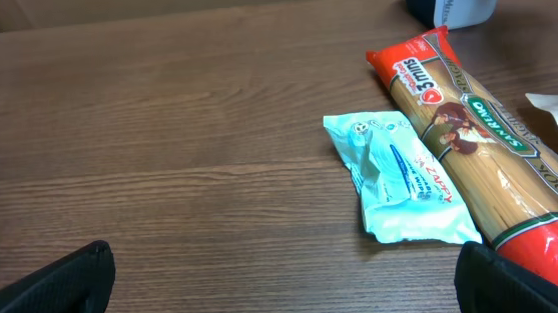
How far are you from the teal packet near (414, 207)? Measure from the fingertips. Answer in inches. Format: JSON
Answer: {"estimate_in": 6.7}
